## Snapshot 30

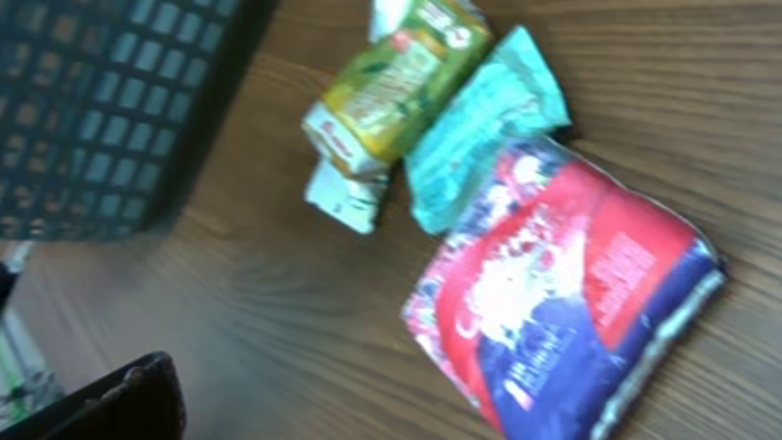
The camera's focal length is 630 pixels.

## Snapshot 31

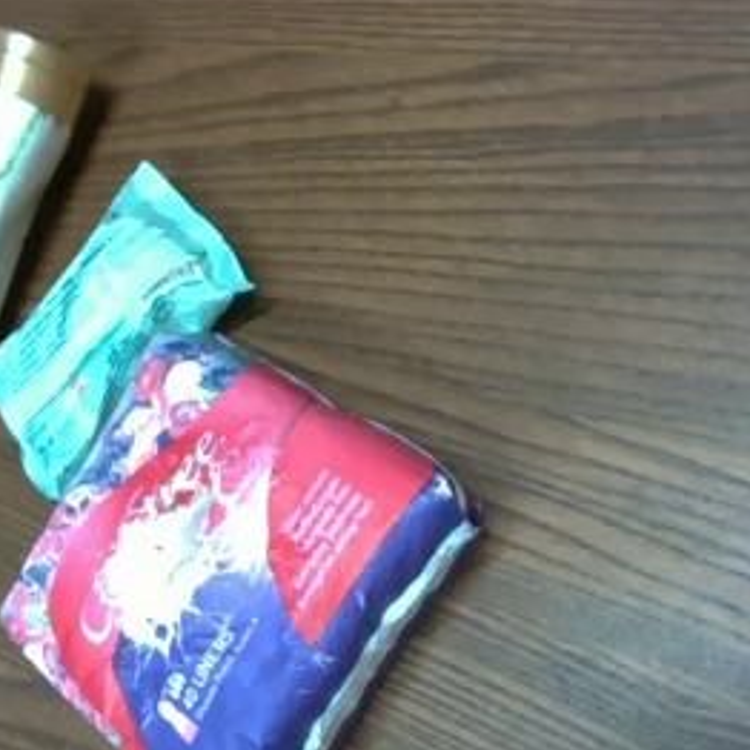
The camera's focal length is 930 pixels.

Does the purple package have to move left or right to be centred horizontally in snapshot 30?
left
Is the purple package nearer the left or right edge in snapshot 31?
left
